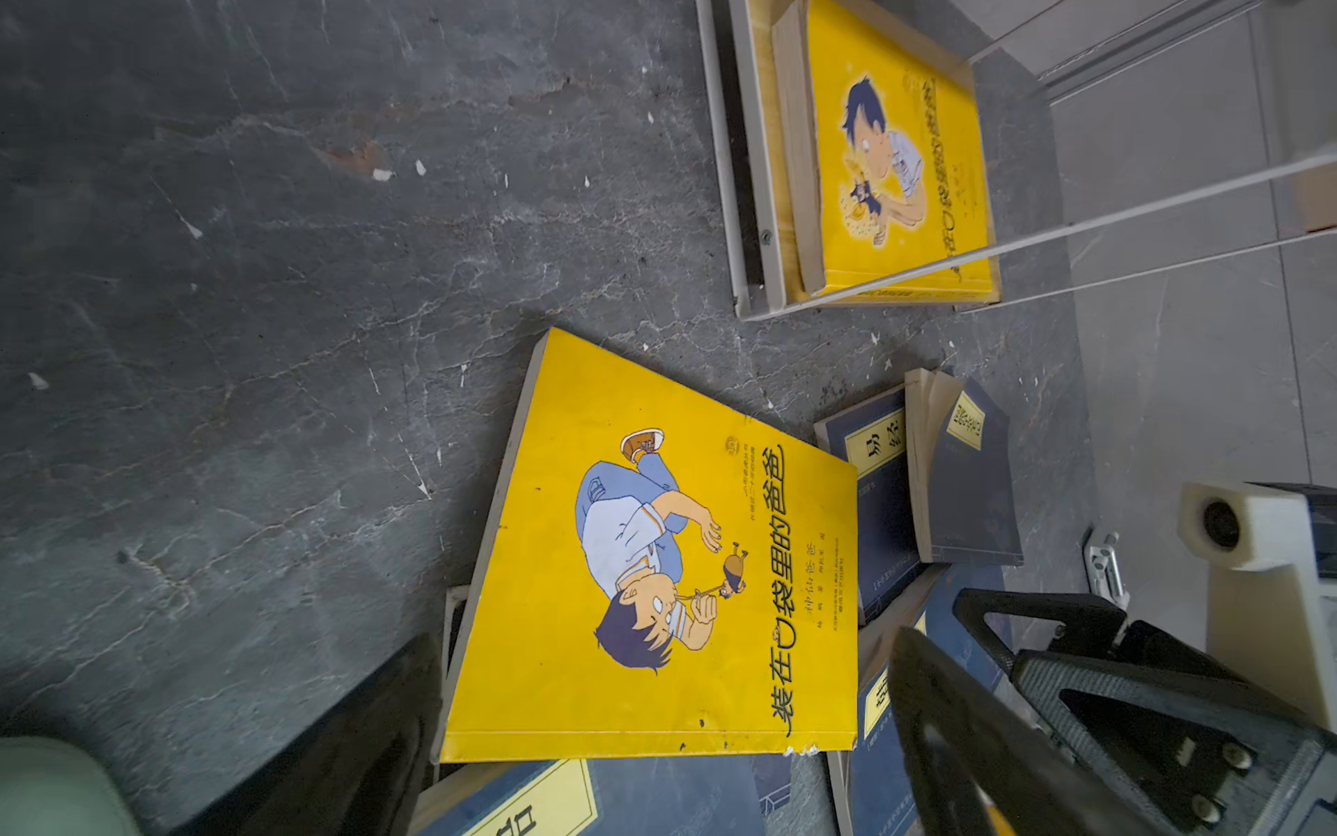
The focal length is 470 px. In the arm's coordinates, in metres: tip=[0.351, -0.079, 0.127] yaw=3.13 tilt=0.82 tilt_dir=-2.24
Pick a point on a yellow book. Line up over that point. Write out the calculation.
Yellow book: pixel (661, 628)
Going straight down, the gripper lands at: (526, 583)
Gap right in the picture ~ 0.058 m
Gap up in the picture ~ -0.023 m
Picture right, in the arm's axes = (cos(yaw), sin(yaw)) = (cos(3.13), sin(3.13)) = (-1.000, 0.012)
Picture up, in the arm's axes = (-sin(yaw), cos(yaw)) = (-0.012, -1.000)
Move = gap right * picture right + gap up * picture up = 0.058 * (-1.000, 0.012) + (-0.023) * (-0.012, -1.000) = (-0.058, 0.024) m
Target = tip + move = (0.351, -0.079) + (-0.058, 0.024) = (0.293, -0.055) m
Distance to move = sqrt((-0.058)**2 + 0.024**2) = 0.063 m
Already lined up (within 0.02 m)? 0.063 >= 0.02, so no
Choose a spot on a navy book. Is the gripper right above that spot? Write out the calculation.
Navy book: pixel (861, 433)
Going straight down, the gripper lands at: (526, 583)
Gap right in the picture ~ 0.233 m
Gap up in the picture ~ 0.062 m
Picture right, in the arm's axes = (cos(yaw), sin(yaw)) = (cos(3.13), sin(3.13)) = (-1.000, 0.012)
Picture up, in the arm's axes = (-sin(yaw), cos(yaw)) = (-0.012, -1.000)
Move = gap right * picture right + gap up * picture up = 0.233 * (-1.000, 0.012) + 0.062 * (-0.012, -1.000) = (-0.234, -0.059) m
Target = tip + move = (0.351, -0.079) + (-0.234, -0.059) = (0.117, -0.138) m
Distance to move = sqrt((-0.234)**2 + (-0.059)**2) = 0.241 m
Lined up (within 0.02 m)? 0.241 >= 0.02, so no
